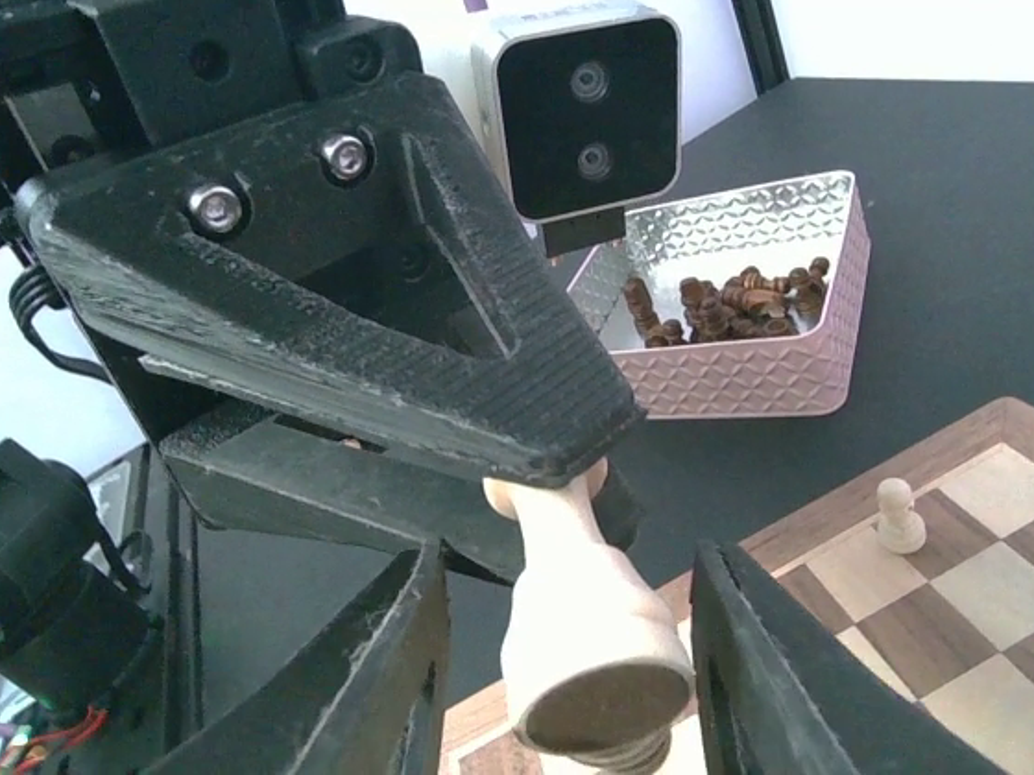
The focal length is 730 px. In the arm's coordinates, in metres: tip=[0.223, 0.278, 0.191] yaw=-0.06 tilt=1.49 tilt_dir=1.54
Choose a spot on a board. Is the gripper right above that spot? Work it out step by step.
Board: at (1009, 628)
Spot straight below the gripper: (569, 585)
Offset right in the picture ~ 0.084 m
Offset up in the picture ~ 0.082 m, after correcting for the viewing angle (in raw pixels, the point is below the landing spot)
Picture right, in the arm's axes = (cos(yaw), sin(yaw)) = (cos(-0.06), sin(-0.06)) = (0.998, -0.060)
Picture up, in the arm's axes = (-sin(yaw), cos(yaw)) = (0.060, 0.998)
Move = offset right * picture right + offset up * picture up = 0.084 * (0.998, -0.060) + 0.082 * (0.060, 0.998) = (0.089, 0.077) m
Goal = tip + move = (0.223, 0.278) + (0.089, 0.077) = (0.312, 0.355) m
Length of the move = sqrt(0.089**2 + 0.077**2) = 0.118 m
Lined up (within 0.02 m)? 0.118 >= 0.02, so no
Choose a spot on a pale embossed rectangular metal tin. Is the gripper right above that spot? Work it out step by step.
Pale embossed rectangular metal tin: at (770, 226)
Spot straight below the gripper: (569, 585)
Offset right in the picture ~ 0.088 m
Offset up in the picture ~ 0.403 m
Picture right, in the arm's axes = (cos(yaw), sin(yaw)) = (cos(-0.06), sin(-0.06)) = (0.998, -0.060)
Picture up, in the arm's axes = (-sin(yaw), cos(yaw)) = (0.060, 0.998)
Move = offset right * picture right + offset up * picture up = 0.088 * (0.998, -0.060) + 0.403 * (0.060, 0.998) = (0.112, 0.397) m
Goal = tip + move = (0.223, 0.278) + (0.112, 0.397) = (0.335, 0.675) m
Length of the move = sqrt(0.112**2 + 0.397**2) = 0.412 m
Lined up (within 0.02 m)? 0.412 >= 0.02, so no
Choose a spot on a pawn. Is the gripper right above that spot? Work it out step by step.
Pawn: at (898, 526)
Spot straight below the gripper: (569, 585)
Offset right in the picture ~ 0.067 m
Offset up in the picture ~ 0.120 m
Picture right, in the arm's axes = (cos(yaw), sin(yaw)) = (cos(-0.06), sin(-0.06)) = (0.998, -0.060)
Picture up, in the arm's axes = (-sin(yaw), cos(yaw)) = (0.060, 0.998)
Move = offset right * picture right + offset up * picture up = 0.067 * (0.998, -0.060) + 0.120 * (0.060, 0.998) = (0.074, 0.116) m
Goal = tip + move = (0.223, 0.278) + (0.074, 0.116) = (0.297, 0.394) m
Length of the move = sqrt(0.074**2 + 0.116**2) = 0.138 m
Lined up (within 0.02 m)? 0.138 >= 0.02, so no
